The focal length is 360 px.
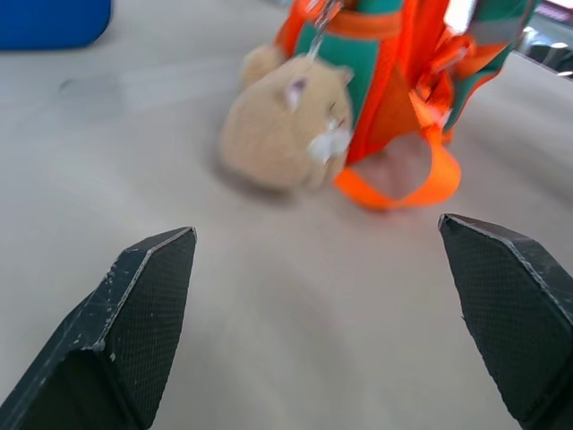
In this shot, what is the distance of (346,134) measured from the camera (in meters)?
0.21

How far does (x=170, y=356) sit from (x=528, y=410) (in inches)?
2.92

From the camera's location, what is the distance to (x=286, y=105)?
0.608ft

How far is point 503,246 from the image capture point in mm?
73

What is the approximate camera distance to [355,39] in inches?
7.80

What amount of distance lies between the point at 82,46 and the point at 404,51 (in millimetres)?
282

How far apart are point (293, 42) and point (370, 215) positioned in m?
0.12

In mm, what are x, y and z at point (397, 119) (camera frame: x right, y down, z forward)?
(73, -64, 232)

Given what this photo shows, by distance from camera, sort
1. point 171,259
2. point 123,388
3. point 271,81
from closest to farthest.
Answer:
point 123,388 → point 171,259 → point 271,81

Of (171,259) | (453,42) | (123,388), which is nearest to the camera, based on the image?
(123,388)

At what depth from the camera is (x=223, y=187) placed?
0.22 meters

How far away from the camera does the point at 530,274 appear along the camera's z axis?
0.214ft

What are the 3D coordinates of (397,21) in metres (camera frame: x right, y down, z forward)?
(0.063, -0.110, 0.197)

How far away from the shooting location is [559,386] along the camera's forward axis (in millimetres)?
61

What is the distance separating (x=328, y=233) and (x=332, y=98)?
7.6 cm

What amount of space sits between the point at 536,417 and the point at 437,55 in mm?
265

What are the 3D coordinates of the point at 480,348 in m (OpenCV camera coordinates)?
(0.046, 0.032, 0.083)

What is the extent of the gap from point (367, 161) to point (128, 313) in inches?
9.45

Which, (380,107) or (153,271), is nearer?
(153,271)

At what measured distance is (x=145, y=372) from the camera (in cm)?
6.8

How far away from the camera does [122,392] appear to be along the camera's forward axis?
0.201 feet

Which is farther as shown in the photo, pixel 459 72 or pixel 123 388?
pixel 459 72

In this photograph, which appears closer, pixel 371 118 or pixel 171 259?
pixel 171 259
